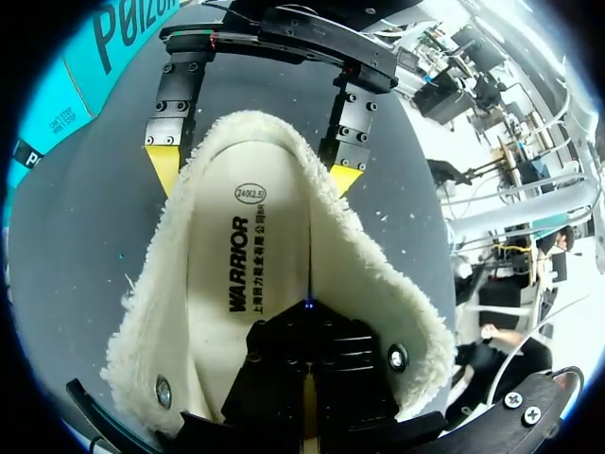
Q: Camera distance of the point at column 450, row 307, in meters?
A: 0.192 meters
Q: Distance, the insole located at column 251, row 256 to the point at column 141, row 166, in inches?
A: 4.4 inches
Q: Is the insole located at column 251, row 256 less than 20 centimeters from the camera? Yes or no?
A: yes
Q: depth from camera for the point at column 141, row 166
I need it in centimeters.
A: 10.4 centimeters
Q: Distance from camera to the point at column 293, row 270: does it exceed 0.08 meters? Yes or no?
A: yes
